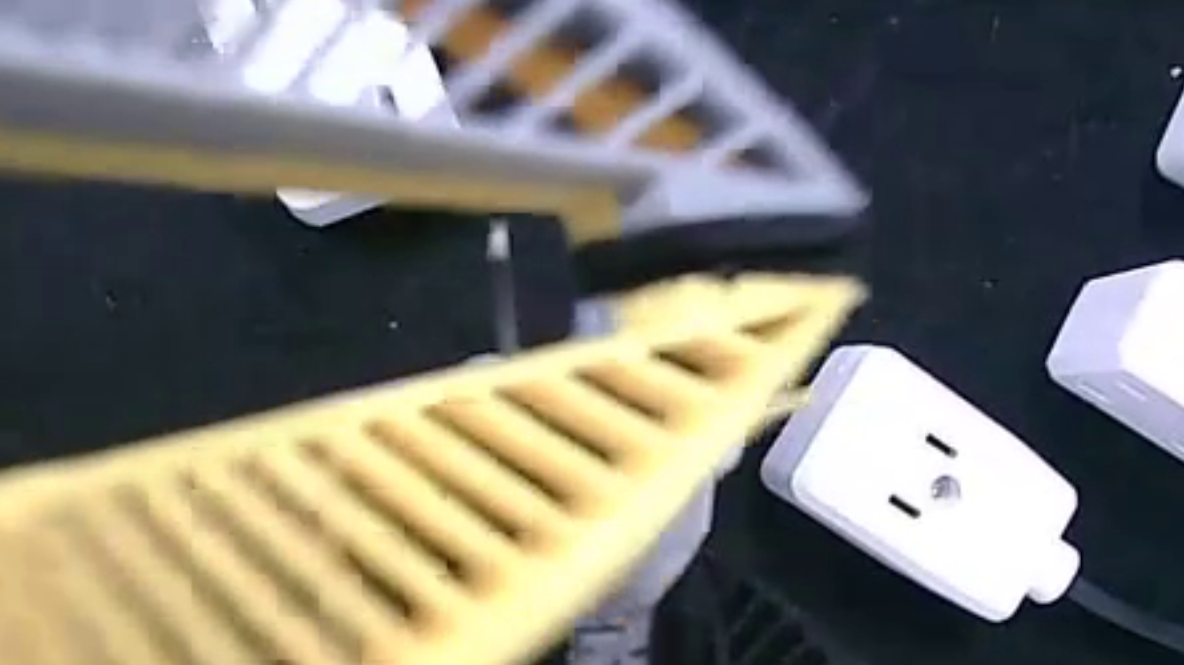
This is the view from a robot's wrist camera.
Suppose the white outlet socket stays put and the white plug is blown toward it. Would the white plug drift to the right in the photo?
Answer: yes
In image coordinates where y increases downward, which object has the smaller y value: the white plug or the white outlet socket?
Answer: the white outlet socket
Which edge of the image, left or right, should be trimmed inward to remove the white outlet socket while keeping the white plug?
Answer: right
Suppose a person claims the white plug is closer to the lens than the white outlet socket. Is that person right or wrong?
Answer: right
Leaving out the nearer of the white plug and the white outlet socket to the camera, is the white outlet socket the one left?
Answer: yes
